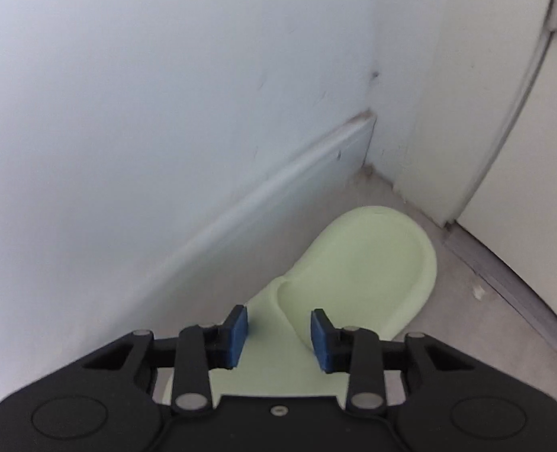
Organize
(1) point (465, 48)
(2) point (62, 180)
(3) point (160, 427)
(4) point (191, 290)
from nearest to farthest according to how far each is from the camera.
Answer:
(3) point (160, 427) < (2) point (62, 180) < (1) point (465, 48) < (4) point (191, 290)

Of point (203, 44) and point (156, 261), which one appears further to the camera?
point (156, 261)

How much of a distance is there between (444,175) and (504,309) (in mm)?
165

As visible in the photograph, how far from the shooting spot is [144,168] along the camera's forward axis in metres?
0.157

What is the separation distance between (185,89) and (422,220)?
0.274 meters

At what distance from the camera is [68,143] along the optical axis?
0.362 ft

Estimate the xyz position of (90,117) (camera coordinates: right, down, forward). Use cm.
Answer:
(-8.7, -5.2, 11.2)

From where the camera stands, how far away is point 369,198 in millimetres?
288

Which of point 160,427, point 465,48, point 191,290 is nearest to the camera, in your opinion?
point 160,427

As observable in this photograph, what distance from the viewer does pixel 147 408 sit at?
54mm

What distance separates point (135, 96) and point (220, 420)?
14.0 centimetres

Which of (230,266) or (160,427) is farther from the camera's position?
(230,266)

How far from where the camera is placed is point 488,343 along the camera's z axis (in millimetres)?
230

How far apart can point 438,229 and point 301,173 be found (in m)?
0.169

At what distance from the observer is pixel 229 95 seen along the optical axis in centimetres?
16.9

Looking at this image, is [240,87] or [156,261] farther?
[156,261]

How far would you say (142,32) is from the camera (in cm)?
10.3

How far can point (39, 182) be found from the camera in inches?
4.20

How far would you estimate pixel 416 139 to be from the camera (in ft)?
0.835

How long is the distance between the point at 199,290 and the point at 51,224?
0.148 metres

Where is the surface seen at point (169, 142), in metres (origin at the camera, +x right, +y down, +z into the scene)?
(-0.063, -0.049, 0.160)

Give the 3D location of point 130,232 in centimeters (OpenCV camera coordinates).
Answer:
(-9.7, 0.3, 17.7)

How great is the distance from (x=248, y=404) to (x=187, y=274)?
191 mm
